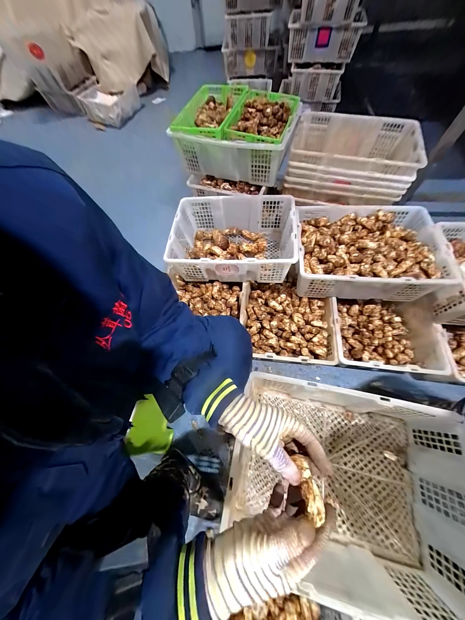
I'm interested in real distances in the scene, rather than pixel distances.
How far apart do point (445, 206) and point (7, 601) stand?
6.047ft

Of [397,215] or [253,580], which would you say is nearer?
[253,580]

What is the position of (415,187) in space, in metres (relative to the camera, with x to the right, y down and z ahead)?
(0.917, -0.615, 0.995)

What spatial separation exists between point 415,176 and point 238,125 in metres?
0.687

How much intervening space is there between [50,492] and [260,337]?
0.693 metres

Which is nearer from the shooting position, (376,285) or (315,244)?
(376,285)

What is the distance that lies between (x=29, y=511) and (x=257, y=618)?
2.549ft

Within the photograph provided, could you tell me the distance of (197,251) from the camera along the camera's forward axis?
0.804 metres

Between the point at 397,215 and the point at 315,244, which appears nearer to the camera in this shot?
the point at 315,244

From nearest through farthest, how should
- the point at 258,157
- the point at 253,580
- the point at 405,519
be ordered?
the point at 253,580, the point at 405,519, the point at 258,157

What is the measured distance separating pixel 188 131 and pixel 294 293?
75.4cm

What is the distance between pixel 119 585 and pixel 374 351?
0.927 m

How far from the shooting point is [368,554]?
0.466 m

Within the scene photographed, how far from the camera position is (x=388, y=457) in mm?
526

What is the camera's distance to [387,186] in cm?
79.9

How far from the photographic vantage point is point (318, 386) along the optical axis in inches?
19.21

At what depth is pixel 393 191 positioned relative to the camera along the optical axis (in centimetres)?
80.1

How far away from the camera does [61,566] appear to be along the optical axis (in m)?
0.240

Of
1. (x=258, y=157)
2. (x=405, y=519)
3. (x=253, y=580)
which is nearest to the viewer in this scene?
(x=253, y=580)

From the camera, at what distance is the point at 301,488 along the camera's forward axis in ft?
0.842

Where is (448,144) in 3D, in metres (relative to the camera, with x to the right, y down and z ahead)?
(0.925, -0.708, 0.850)

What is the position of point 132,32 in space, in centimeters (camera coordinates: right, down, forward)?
(-75.9, -211.4, 151.6)

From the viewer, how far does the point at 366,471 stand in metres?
0.534
